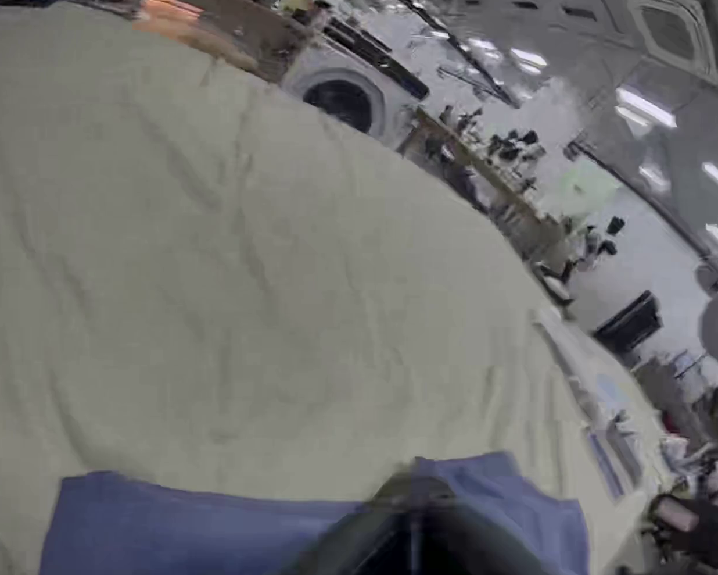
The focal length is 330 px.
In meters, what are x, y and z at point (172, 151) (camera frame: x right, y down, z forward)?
(-0.203, -0.148, 0.307)

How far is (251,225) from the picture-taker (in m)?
0.307

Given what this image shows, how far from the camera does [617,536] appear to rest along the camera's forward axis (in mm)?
289

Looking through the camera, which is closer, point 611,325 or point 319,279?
point 319,279

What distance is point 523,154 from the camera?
3.905 m

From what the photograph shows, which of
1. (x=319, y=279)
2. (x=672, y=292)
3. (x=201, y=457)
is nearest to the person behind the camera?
(x=201, y=457)

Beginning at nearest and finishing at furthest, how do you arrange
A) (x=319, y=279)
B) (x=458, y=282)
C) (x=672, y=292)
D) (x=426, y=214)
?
(x=319, y=279), (x=458, y=282), (x=426, y=214), (x=672, y=292)

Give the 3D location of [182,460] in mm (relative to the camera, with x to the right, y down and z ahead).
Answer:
(-94, 84, 140)

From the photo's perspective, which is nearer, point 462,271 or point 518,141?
point 462,271

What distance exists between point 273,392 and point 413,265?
31.3 centimetres

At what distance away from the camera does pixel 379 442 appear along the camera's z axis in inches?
8.73

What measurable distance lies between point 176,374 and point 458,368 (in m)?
0.288

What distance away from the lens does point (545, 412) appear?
40.8 cm

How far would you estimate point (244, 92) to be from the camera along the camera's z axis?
58.5cm

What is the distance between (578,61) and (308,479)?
8198 mm

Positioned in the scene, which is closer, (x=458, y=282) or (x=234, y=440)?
(x=234, y=440)

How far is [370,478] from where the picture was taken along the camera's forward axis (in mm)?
195

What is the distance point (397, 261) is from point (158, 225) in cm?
29.8

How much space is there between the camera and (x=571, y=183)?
4.636m

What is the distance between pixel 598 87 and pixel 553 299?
17.285 feet

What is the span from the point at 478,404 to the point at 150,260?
0.338 meters

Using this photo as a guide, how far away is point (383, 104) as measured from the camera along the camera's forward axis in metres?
1.397

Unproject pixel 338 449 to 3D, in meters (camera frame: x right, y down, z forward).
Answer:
(-0.016, 0.105, 0.199)
